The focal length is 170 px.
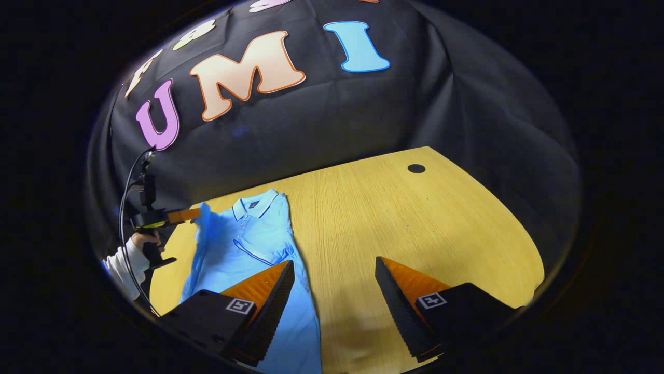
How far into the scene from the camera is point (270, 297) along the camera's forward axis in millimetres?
80

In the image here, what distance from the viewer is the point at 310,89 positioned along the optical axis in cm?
40.9

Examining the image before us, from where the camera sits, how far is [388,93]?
441 mm

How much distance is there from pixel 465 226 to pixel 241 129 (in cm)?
65.4

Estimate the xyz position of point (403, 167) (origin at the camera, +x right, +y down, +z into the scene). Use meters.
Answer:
(0.207, -0.079, 0.450)

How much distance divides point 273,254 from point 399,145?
1.852 ft

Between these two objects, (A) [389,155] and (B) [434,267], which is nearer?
(B) [434,267]

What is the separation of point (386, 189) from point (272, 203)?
0.30 m

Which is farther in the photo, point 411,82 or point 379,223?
point 411,82

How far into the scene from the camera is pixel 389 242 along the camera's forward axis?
0.27m

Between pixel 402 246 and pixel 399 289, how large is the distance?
186 millimetres

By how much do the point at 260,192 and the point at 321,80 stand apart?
457 mm

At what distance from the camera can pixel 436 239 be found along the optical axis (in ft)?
0.80

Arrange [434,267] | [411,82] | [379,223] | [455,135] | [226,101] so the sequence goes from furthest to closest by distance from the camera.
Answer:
1. [455,135]
2. [411,82]
3. [226,101]
4. [379,223]
5. [434,267]

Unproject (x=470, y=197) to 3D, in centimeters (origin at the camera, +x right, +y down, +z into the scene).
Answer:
(31.6, 1.5, 28.6)

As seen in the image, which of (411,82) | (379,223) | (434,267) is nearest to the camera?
(434,267)

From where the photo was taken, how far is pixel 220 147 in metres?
0.46

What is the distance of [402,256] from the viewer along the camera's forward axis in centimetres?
23.7

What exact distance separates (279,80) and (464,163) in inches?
34.87

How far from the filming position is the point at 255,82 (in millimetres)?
361

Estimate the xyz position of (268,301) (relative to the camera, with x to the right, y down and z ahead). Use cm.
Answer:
(-3.9, 7.6, 7.5)

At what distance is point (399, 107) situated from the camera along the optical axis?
0.47 metres

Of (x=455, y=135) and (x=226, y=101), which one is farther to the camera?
(x=455, y=135)
